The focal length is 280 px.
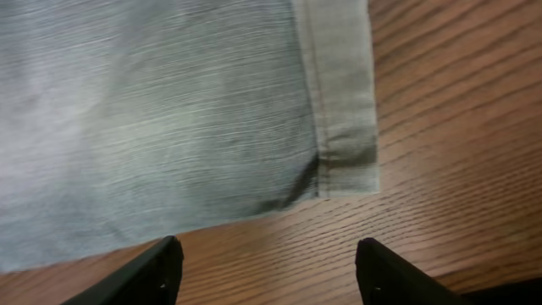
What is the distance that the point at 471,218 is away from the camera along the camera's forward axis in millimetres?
174

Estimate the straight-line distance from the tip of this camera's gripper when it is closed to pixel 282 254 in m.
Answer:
0.11

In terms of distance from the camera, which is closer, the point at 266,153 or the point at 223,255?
the point at 266,153

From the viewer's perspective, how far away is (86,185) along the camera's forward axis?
0.641 ft

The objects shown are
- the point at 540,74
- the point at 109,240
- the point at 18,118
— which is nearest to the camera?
the point at 540,74

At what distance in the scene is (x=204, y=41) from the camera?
6.09 inches

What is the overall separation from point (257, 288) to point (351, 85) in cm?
16.3

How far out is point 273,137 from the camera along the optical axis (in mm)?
169

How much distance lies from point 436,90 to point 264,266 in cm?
16.1

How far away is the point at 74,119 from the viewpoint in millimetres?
179

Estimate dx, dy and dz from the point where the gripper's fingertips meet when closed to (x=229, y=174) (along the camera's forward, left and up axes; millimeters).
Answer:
(85, 25, 19)

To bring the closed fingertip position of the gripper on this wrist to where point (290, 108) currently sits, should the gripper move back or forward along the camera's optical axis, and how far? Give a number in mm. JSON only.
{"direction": "forward", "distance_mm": 67}

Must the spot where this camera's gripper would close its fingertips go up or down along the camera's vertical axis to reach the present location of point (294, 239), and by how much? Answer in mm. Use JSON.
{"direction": "down", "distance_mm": 27}

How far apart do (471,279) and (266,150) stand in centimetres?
15.8

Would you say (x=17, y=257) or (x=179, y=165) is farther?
(x=17, y=257)

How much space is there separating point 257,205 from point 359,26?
4.87 inches

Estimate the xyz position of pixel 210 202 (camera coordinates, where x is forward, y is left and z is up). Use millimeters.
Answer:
(189, 40, -35)

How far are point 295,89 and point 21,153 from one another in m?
0.20

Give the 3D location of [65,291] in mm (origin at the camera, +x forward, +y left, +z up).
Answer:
(234, 175, -121)

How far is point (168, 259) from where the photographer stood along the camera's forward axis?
3.30 inches

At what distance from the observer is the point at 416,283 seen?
62mm

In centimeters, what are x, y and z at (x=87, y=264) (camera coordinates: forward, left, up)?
(22.1, 14.7, -9.2)

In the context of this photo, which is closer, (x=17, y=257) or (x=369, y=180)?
(x=369, y=180)

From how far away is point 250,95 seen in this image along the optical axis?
0.16 meters

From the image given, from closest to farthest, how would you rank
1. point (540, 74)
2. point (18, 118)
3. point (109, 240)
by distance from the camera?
point (540, 74) < point (18, 118) < point (109, 240)

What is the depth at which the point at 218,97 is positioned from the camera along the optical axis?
164 millimetres

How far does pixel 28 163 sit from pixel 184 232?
12.1 cm
